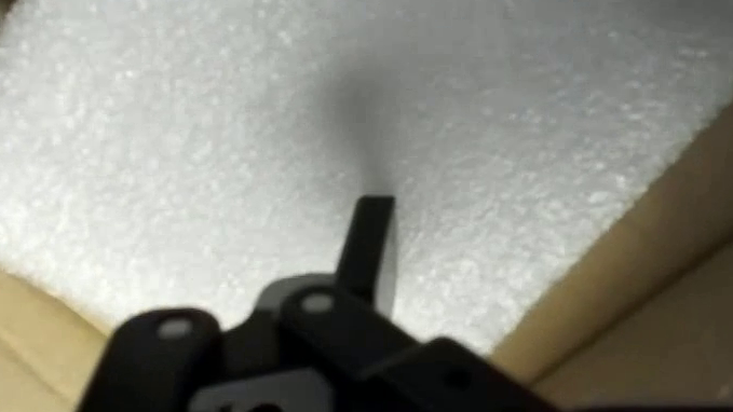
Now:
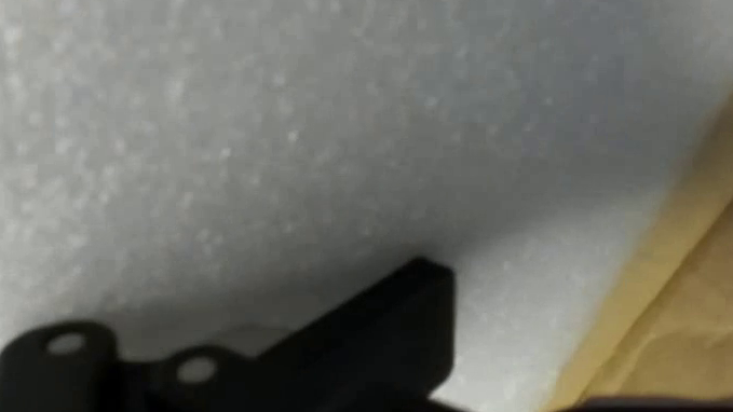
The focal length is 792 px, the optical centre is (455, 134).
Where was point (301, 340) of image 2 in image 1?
on the gripper
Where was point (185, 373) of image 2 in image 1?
on the gripper
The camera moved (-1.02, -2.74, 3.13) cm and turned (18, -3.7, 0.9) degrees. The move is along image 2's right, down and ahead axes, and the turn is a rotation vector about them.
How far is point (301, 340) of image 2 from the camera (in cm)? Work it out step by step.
Match in image 1: it moves with the camera, so can't triangulate
Depth ≈ 10.9 cm
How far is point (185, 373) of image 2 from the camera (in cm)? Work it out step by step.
Match in image 1: it moves with the camera, so can't triangulate
Depth ≈ 9.8 cm
